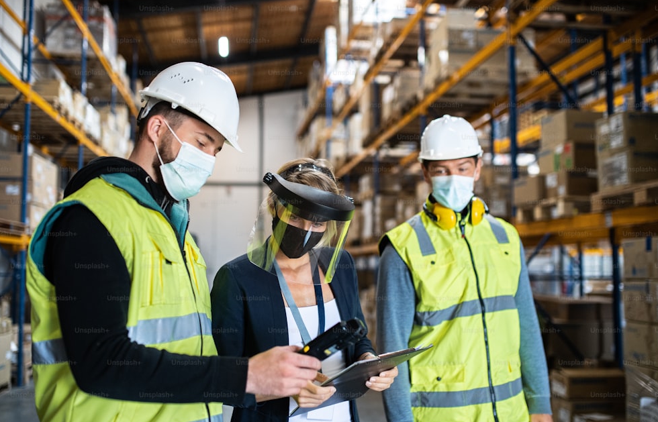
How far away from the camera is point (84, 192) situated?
1403mm

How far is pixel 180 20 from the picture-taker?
1358 cm

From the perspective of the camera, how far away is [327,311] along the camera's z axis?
2177 mm

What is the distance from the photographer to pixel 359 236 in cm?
1144

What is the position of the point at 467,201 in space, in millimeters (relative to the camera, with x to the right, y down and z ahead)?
(658, -45, 2670)

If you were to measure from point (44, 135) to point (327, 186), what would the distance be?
29.8 ft

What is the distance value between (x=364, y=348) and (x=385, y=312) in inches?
10.2

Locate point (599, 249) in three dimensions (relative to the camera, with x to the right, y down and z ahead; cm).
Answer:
(646, 91, 1339)

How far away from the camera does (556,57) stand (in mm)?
12785

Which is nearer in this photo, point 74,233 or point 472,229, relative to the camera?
point 74,233

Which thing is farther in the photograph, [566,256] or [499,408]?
[566,256]

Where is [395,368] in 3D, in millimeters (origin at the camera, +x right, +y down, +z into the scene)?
(239, 569, 2027)

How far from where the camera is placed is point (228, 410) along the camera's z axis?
6.38 metres

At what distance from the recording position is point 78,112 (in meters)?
8.92

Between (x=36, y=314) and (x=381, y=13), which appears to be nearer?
(x=36, y=314)

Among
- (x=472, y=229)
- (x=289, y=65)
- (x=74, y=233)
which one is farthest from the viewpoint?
(x=289, y=65)

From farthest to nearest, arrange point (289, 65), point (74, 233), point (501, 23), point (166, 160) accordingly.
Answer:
point (289, 65)
point (501, 23)
point (166, 160)
point (74, 233)

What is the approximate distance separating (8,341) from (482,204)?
254 inches

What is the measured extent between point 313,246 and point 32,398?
616 cm

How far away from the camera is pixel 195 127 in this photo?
5.50 feet

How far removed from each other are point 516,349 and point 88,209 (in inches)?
75.3

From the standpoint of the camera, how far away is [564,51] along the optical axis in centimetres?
1221

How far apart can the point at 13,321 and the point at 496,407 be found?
9459mm
